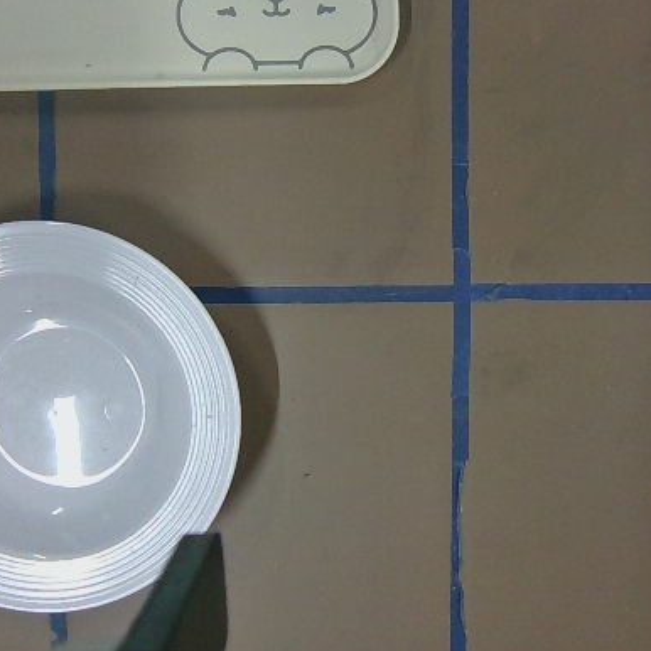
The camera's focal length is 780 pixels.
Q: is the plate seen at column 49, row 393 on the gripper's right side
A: no
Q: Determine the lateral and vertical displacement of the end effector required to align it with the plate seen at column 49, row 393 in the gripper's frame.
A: left by 222 mm, down by 55 mm
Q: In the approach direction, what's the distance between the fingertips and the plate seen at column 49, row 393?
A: 304 mm
